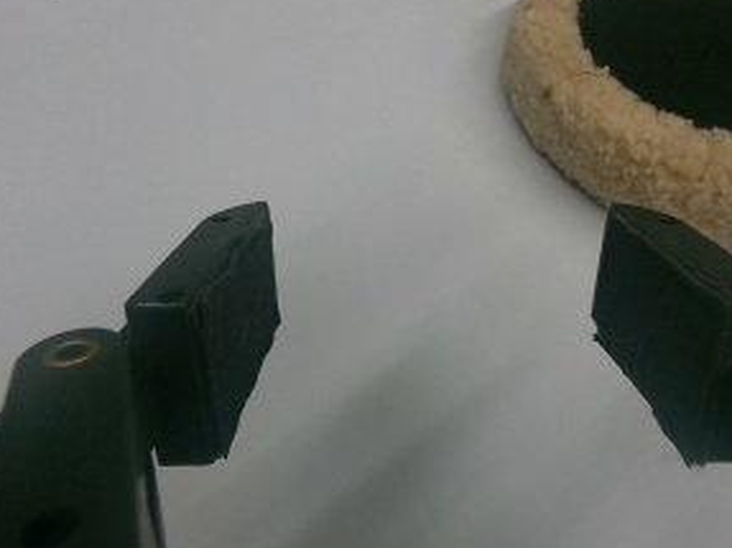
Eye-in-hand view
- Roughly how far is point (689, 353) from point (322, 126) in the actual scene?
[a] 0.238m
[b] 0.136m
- b
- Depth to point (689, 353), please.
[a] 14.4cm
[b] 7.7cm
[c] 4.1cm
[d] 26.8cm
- b
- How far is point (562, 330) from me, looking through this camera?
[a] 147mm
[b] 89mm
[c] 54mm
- a
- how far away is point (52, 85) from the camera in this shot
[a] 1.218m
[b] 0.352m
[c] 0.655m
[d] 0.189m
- d
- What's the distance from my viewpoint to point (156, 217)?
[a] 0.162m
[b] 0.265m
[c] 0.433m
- a
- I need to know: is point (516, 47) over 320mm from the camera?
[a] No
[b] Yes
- a
